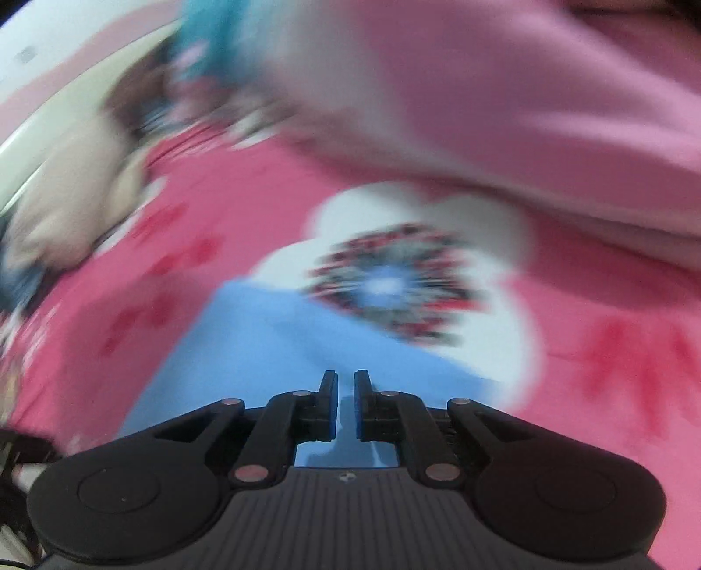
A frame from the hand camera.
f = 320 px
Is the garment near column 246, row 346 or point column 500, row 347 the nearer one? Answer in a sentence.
Of the two, the garment near column 246, row 346 and point column 500, row 347, the one nearest the camera is point column 500, row 347.

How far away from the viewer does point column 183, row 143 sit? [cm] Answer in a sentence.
Looking through the camera, point column 183, row 143 is about 55.4 centimetres away.

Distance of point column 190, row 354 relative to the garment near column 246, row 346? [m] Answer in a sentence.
Between the garment near column 246, row 346 and point column 190, row 354, the distance is 0.052 metres.

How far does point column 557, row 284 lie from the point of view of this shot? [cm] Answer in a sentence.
Seen from the camera, point column 557, row 284 lies at a depth of 19.0 centimetres.

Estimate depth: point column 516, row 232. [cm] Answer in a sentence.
In camera coordinates, point column 516, row 232 has a depth of 22.2 centimetres.

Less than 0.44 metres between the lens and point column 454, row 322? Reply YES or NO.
YES

